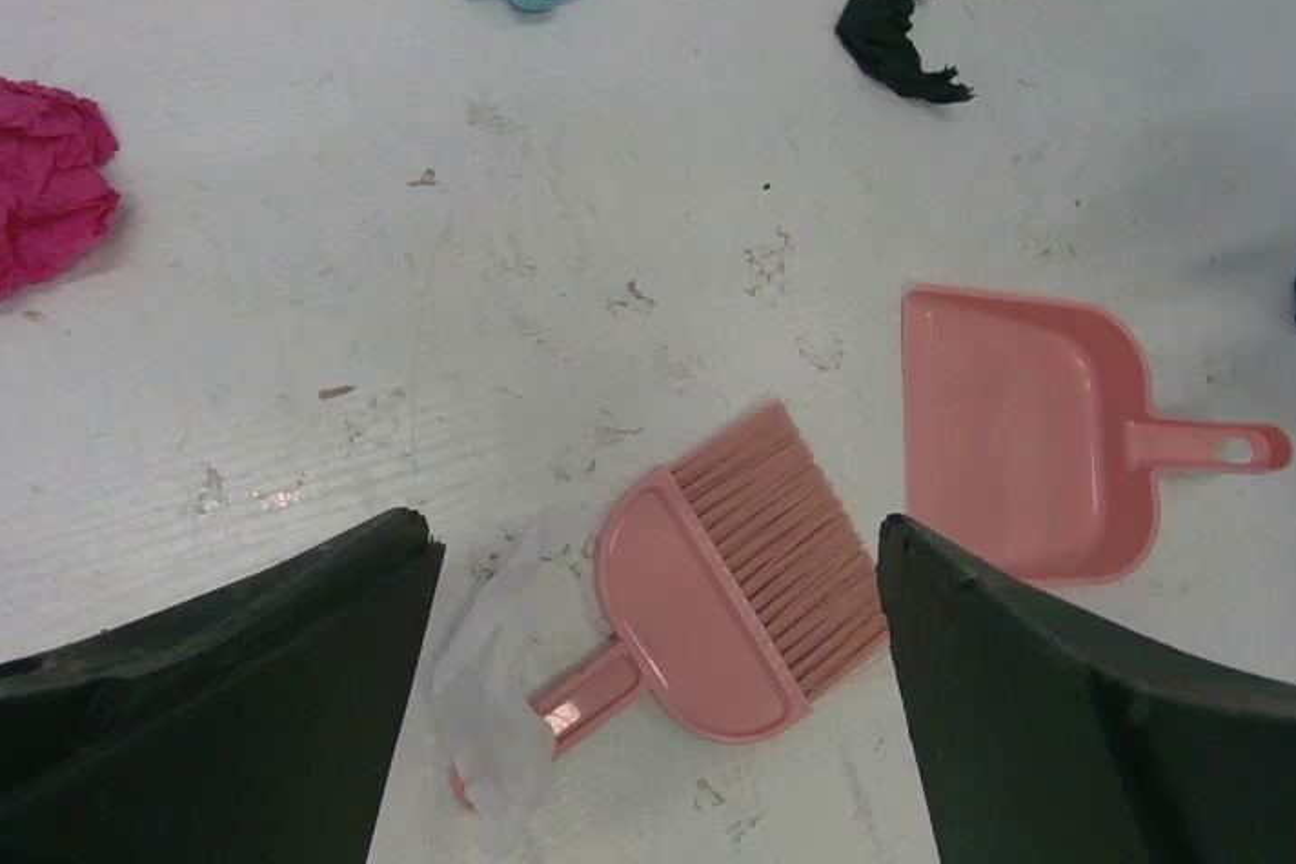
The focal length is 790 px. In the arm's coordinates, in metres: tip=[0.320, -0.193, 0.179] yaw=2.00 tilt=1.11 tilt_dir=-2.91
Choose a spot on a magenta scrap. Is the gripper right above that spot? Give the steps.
Magenta scrap: pixel (10, 182)
Going straight down, the gripper lands at: (508, 554)
Offset right in the picture ~ -0.169 m
Offset up in the picture ~ 0.116 m
Picture right, in the arm's axes = (cos(yaw), sin(yaw)) = (cos(2.00), sin(2.00)) = (-0.416, 0.909)
Picture up, in the arm's axes = (-sin(yaw), cos(yaw)) = (-0.909, -0.416)
Move = offset right * picture right + offset up * picture up = -0.169 * (-0.416, 0.909) + 0.116 * (-0.909, -0.416) = (-0.035, -0.202) m
Goal = tip + move = (0.320, -0.193) + (-0.035, -0.202) = (0.285, -0.395) m
Distance to move = sqrt((-0.035)**2 + (-0.202)**2) = 0.205 m
Lined up (within 0.02 m)? 0.205 >= 0.02, so no
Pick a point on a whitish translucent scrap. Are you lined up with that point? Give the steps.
Whitish translucent scrap: pixel (496, 690)
Going straight down, the gripper lands at: (508, 554)
Offset right in the picture ~ -0.003 m
Offset up in the picture ~ -0.052 m
Picture right, in the arm's axes = (cos(yaw), sin(yaw)) = (cos(2.00), sin(2.00)) = (-0.416, 0.909)
Picture up, in the arm's axes = (-sin(yaw), cos(yaw)) = (-0.909, -0.416)
Move = offset right * picture right + offset up * picture up = -0.003 * (-0.416, 0.909) + (-0.052) * (-0.909, -0.416) = (0.049, 0.019) m
Goal = tip + move = (0.320, -0.193) + (0.049, 0.019) = (0.369, -0.174) m
Distance to move = sqrt(0.049**2 + 0.019**2) = 0.053 m
Lined up (within 0.02 m)? 0.053 >= 0.02, so no
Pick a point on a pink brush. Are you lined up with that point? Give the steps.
Pink brush: pixel (730, 581)
Going straight down, the gripper lands at: (508, 554)
Offset right in the picture ~ 0.092 m
Offset up in the picture ~ -0.010 m
Picture right, in the arm's axes = (cos(yaw), sin(yaw)) = (cos(2.00), sin(2.00)) = (-0.416, 0.909)
Picture up, in the arm's axes = (-sin(yaw), cos(yaw)) = (-0.909, -0.416)
Move = offset right * picture right + offset up * picture up = 0.092 * (-0.416, 0.909) + (-0.010) * (-0.909, -0.416) = (-0.029, 0.088) m
Goal = tip + move = (0.320, -0.193) + (-0.029, 0.088) = (0.291, -0.105) m
Distance to move = sqrt((-0.029)**2 + 0.088**2) = 0.093 m
Lined up (within 0.02 m)? 0.093 >= 0.02, so no
